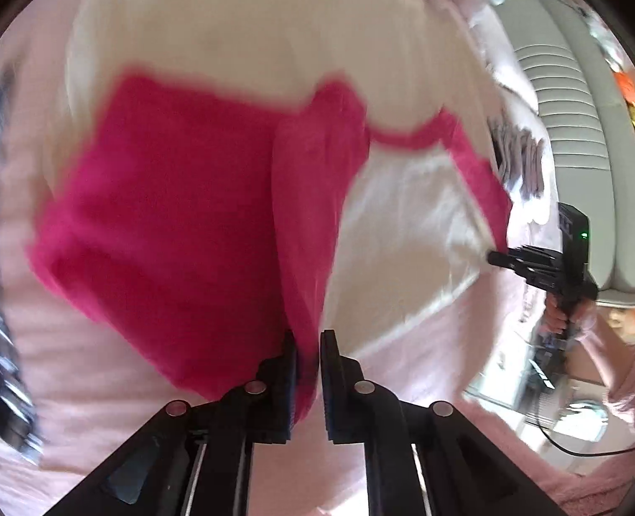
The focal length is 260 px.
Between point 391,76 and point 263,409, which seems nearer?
point 263,409

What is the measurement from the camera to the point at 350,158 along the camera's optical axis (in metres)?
0.148

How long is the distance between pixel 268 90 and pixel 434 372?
11.13 inches

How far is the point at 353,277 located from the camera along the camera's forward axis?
0.528 ft

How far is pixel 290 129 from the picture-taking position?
4.91 inches

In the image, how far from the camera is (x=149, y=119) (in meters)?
0.090

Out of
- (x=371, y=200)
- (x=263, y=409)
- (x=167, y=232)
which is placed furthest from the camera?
(x=371, y=200)

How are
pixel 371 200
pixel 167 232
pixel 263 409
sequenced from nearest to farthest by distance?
pixel 263 409 < pixel 167 232 < pixel 371 200

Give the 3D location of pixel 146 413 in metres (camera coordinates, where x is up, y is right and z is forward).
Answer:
(-0.081, -0.089, 0.095)

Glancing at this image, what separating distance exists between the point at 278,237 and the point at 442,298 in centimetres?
16.4

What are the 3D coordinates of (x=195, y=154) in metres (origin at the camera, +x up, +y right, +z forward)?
(0.048, -0.056, 0.103)

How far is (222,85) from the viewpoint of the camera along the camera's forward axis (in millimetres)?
106

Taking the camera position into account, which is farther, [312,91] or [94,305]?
[312,91]

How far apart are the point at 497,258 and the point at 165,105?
30.5 cm

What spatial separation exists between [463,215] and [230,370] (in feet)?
0.810

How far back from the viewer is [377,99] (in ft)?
0.537

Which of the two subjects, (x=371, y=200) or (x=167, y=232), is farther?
(x=371, y=200)

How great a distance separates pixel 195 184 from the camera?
10.4 centimetres

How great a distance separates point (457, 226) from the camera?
225mm

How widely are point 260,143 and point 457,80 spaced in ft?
1.004

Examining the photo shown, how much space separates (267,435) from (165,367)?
0.070 meters

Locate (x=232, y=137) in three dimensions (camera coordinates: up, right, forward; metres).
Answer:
(0.059, -0.041, 0.111)

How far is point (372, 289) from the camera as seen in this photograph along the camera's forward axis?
16.9 centimetres
